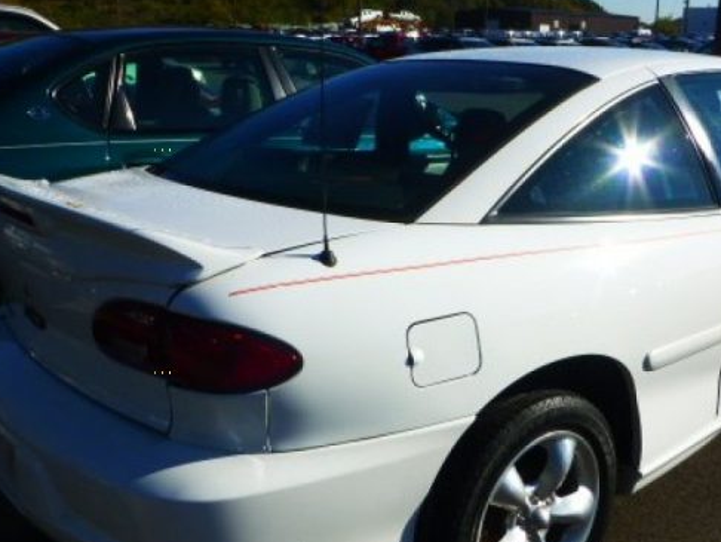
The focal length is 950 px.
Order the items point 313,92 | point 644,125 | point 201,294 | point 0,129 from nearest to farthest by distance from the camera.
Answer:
point 201,294 → point 644,125 → point 313,92 → point 0,129

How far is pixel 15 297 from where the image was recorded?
274cm

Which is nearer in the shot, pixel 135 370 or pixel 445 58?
pixel 135 370

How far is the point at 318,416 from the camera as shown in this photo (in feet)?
6.72

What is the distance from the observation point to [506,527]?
2486 mm

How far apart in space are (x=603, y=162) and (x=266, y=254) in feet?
3.67

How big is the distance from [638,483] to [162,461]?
1447mm

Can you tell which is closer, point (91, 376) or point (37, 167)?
point (91, 376)

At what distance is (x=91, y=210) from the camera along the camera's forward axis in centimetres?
246

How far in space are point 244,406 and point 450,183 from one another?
2.83 feet

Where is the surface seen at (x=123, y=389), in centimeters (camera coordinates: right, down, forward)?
(-53, 27, 222)

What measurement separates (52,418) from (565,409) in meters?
1.27

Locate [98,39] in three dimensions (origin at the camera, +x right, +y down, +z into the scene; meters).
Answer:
(-1.24, -1.10, 4.70)

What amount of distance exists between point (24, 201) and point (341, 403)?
107cm

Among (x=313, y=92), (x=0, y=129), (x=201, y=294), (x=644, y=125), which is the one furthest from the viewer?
(x=0, y=129)

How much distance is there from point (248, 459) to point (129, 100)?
3.03m

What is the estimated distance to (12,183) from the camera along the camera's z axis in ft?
9.15

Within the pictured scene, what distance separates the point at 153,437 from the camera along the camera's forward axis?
7.01ft

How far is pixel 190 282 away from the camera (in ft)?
6.73

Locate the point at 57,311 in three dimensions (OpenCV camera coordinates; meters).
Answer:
(-0.75, 0.10, 2.44)

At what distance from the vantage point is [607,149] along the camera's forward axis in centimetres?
276

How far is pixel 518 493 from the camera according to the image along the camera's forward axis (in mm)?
2434

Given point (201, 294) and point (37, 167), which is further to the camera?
point (37, 167)
